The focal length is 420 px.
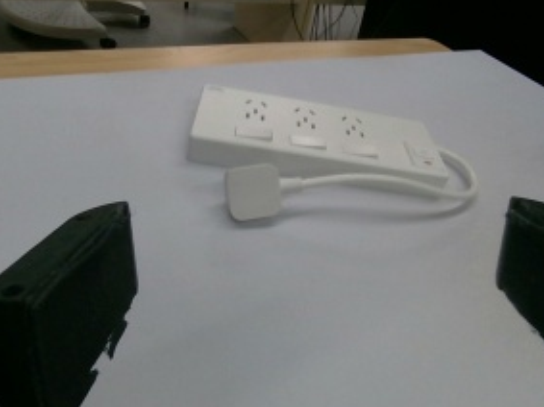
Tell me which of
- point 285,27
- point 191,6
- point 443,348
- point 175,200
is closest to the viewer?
point 443,348

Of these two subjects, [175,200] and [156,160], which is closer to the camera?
[175,200]

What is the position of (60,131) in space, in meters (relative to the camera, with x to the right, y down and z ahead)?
(-0.168, -0.057, 0.330)

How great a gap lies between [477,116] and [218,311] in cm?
41.0

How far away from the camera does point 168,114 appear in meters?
0.374

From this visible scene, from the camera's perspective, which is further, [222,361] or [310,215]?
[310,215]

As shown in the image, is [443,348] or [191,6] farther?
[191,6]

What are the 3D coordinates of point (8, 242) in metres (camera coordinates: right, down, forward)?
(-0.155, 0.023, 0.245)

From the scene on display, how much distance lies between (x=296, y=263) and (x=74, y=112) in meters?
0.232

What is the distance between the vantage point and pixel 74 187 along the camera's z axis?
0.287 meters

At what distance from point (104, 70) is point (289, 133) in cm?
24.3

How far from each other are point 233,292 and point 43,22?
1.856 metres

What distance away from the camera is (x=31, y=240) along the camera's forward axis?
0.817 ft

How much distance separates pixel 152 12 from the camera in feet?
7.441

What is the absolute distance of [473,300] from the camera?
0.911 feet

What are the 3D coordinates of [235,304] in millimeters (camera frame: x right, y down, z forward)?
(-21, 58, 243)

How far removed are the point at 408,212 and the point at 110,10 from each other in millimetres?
2153

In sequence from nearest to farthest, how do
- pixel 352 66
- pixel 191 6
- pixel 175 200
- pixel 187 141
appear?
pixel 175 200 → pixel 187 141 → pixel 352 66 → pixel 191 6

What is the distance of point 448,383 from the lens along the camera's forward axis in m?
0.230

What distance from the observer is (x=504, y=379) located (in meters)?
0.238

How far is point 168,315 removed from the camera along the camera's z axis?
22.9 cm

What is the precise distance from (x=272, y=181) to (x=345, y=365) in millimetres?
123

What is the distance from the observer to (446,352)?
9.63 inches
